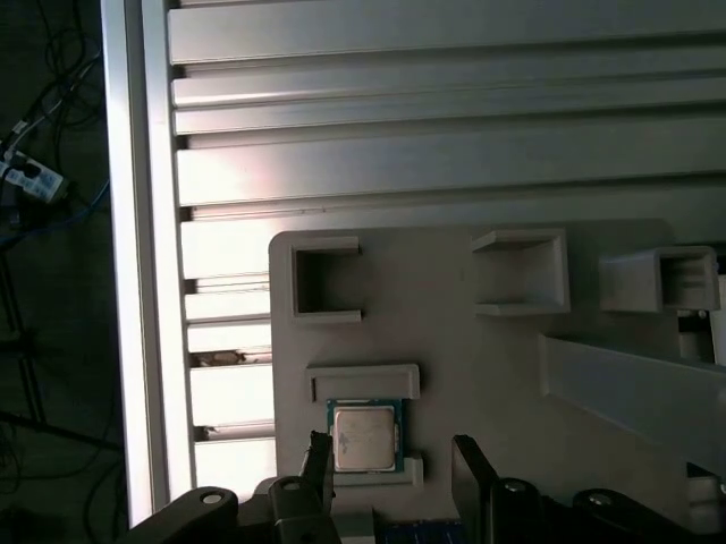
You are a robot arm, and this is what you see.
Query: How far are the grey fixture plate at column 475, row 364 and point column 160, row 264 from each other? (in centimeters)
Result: 17.9 centimeters.
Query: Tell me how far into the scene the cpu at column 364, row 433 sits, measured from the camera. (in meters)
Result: 0.222 meters.
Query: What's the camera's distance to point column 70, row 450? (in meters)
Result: 1.060 meters.
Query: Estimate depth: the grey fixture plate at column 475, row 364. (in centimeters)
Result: 23.8 centimeters.
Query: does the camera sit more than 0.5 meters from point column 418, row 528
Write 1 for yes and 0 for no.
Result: 0
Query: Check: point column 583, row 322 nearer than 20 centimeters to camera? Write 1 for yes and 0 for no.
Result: 0
